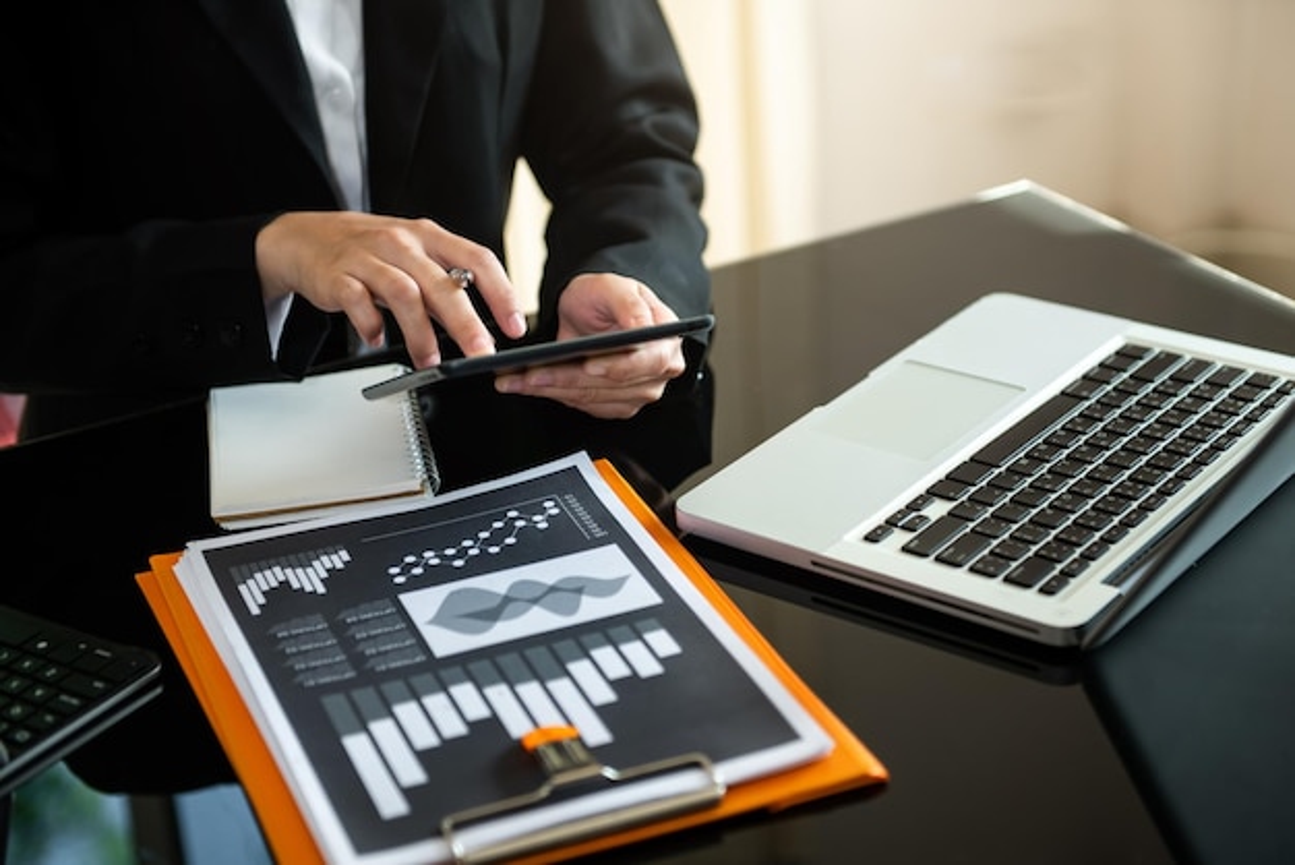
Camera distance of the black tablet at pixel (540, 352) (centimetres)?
approx. 145.1 cm
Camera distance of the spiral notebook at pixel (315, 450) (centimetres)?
approx. 155.9 cm
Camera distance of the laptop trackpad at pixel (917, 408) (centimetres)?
approx. 156.9 cm
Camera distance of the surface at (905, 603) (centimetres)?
approx. 139.5 cm
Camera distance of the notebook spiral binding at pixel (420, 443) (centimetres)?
approx. 156.8 cm
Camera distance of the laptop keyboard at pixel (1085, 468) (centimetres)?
approx. 146.4 cm
